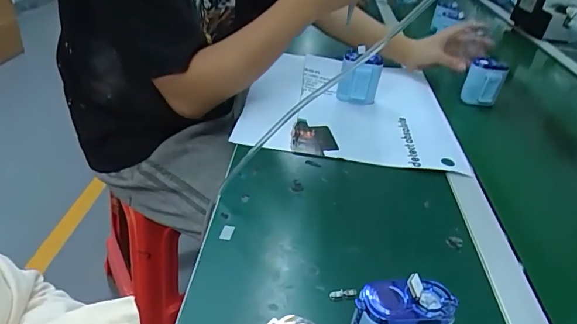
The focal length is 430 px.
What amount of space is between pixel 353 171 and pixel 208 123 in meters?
0.395

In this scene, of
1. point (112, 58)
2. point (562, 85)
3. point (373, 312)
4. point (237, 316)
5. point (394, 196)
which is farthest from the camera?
point (562, 85)

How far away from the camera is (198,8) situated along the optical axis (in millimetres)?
803

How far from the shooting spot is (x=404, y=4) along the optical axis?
133.6cm

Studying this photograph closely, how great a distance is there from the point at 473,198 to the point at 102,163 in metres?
0.696

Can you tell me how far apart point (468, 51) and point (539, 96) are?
2.071 ft

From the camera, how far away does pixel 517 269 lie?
0.475m

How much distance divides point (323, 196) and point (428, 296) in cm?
23.3

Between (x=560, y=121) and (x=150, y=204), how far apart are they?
4.263 feet

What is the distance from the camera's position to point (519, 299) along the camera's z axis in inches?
16.89

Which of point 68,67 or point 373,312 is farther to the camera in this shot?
point 68,67

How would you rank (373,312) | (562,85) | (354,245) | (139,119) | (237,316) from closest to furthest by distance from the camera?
(373,312)
(237,316)
(354,245)
(139,119)
(562,85)

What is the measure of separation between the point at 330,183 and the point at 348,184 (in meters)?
0.022

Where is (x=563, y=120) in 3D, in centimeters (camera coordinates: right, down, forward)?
(88.6, -13.5, 139.5)

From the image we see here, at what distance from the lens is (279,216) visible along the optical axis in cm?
49.4

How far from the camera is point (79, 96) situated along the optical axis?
81.6cm

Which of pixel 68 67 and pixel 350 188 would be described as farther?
pixel 68 67

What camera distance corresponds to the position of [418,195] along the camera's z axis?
21.35 inches

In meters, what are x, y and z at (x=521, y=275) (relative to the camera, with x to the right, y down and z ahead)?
(0.251, 0.122, 0.466)

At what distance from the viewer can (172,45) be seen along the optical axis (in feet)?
1.972

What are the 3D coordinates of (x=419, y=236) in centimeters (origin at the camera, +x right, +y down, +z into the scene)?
(14.8, 8.4, 48.9)

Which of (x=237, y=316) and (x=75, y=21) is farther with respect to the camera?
(x=75, y=21)

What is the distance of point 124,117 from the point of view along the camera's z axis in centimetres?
79.4
